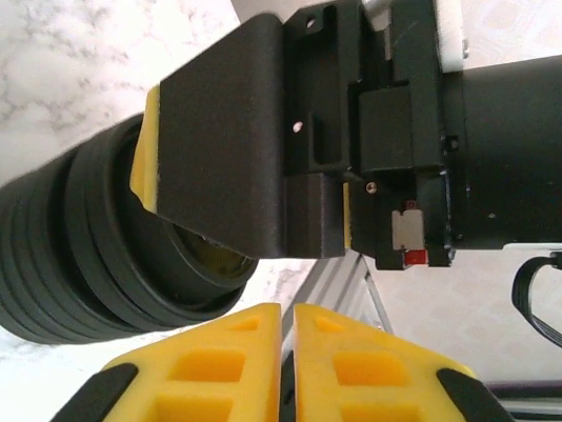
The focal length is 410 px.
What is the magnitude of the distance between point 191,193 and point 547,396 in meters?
0.620

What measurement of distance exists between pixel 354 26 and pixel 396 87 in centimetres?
1.7

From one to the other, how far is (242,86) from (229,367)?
6.2 cm

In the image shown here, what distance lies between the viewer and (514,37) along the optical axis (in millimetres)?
385

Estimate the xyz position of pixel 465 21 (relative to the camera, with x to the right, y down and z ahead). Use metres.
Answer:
(0.182, -0.187, 0.395)

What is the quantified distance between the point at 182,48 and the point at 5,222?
8.59 inches

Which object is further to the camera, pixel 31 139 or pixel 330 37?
pixel 31 139

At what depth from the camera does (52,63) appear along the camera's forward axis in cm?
22.7

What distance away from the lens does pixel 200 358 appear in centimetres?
7.2

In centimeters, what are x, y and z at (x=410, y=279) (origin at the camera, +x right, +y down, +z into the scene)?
(17.4, 9.1, 55.1)

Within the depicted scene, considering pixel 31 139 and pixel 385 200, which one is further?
pixel 31 139

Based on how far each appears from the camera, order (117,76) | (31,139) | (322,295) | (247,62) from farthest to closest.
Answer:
1. (322,295)
2. (117,76)
3. (31,139)
4. (247,62)

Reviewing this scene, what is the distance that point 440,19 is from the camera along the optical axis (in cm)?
11.3

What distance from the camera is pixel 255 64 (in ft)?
0.315

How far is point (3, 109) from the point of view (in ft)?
0.658

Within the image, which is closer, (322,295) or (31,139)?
(31,139)

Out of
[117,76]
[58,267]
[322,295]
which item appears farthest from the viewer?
[322,295]

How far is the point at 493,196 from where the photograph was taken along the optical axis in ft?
0.349

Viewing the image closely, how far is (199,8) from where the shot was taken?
357 millimetres

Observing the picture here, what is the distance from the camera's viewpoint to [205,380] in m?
0.074

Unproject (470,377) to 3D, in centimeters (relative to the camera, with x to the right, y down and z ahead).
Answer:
(2.9, 2.5, 6.3)

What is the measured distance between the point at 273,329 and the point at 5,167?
0.181m
